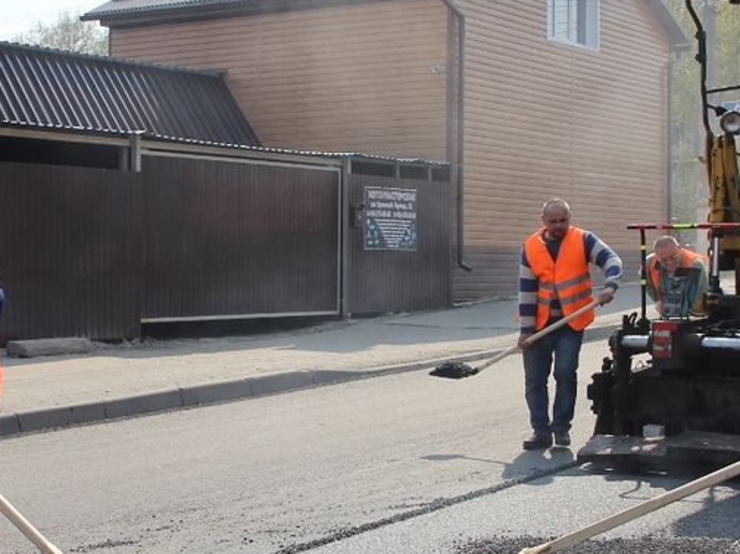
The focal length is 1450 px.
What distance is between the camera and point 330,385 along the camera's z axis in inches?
547

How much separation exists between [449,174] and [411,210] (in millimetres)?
2718

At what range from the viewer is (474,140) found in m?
24.3

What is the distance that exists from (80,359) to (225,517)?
823 centimetres

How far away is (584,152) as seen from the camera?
27219 millimetres

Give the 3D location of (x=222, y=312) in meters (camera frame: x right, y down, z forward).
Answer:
(-1.80, 0.44, 17.93)

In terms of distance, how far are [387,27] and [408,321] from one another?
6554 millimetres

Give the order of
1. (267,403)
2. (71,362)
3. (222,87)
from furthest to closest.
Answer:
(222,87), (71,362), (267,403)

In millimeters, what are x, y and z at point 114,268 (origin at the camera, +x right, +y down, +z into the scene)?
(-2885, -95, 16610)

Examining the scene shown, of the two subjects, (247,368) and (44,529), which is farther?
(247,368)

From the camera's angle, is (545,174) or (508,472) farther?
(545,174)

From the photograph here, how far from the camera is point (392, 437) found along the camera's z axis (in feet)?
32.7

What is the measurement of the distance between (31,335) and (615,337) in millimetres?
8802

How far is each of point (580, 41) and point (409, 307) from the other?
8769mm

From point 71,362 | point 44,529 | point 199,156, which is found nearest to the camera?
point 44,529

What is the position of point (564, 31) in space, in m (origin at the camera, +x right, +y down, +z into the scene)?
(3.65, -4.60, 27.30)

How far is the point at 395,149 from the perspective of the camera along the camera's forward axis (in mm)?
24584

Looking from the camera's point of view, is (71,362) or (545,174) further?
(545,174)

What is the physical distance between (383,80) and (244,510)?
17.7 meters

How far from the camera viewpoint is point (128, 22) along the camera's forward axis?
2781cm

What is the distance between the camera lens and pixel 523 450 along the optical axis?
30.2 feet

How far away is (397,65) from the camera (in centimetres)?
2446

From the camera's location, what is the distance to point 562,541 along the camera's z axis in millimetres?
5424
